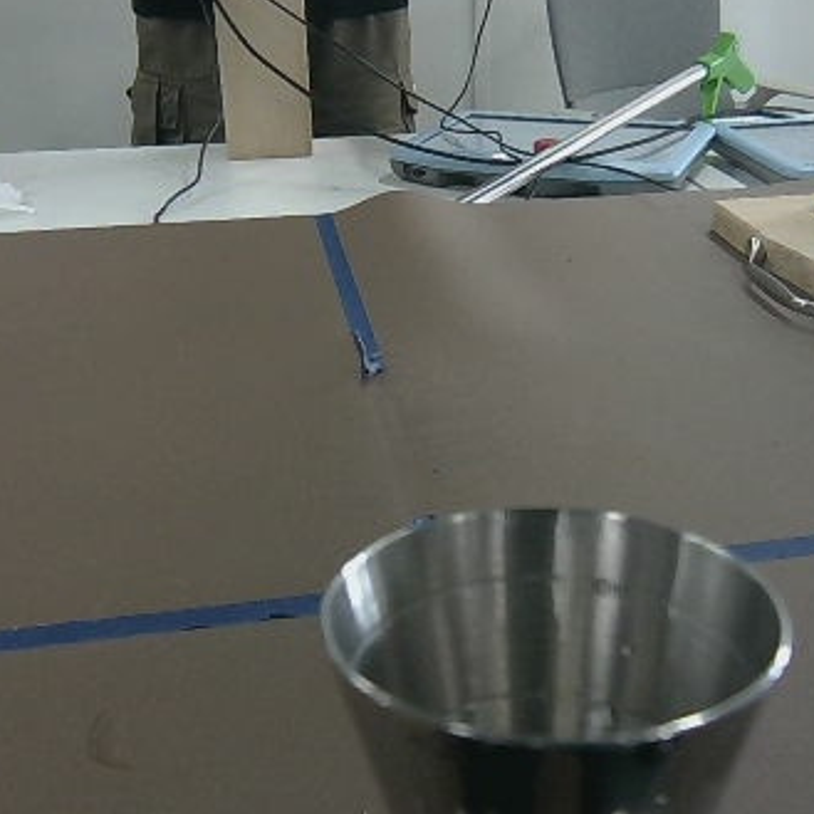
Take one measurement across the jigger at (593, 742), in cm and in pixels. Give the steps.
Real size ≈ 5.1 cm
Opposite edges: (364, 742), (741, 742)
Apparent size = 741 − 364 = 377 px
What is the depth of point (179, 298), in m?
0.561
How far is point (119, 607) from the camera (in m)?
0.329
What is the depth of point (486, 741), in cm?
14.5
